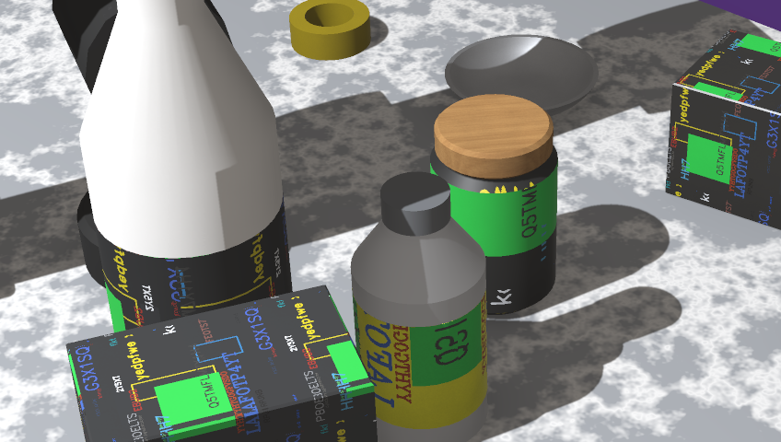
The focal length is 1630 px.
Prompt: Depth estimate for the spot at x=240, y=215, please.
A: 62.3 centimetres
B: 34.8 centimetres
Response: A

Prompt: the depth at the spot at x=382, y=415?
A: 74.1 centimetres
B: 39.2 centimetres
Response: A

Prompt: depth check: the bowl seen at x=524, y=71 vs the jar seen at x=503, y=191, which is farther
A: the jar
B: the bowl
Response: B

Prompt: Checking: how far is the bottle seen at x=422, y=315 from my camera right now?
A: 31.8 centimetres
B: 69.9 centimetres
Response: B

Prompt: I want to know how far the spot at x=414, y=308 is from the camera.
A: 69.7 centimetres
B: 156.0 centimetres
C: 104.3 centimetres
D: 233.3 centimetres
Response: A

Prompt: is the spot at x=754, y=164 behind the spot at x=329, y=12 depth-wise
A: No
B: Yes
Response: A

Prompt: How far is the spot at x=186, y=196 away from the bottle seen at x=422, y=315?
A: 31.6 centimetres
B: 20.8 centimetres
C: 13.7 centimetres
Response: C

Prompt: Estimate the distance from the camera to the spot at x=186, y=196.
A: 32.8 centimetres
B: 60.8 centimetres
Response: B

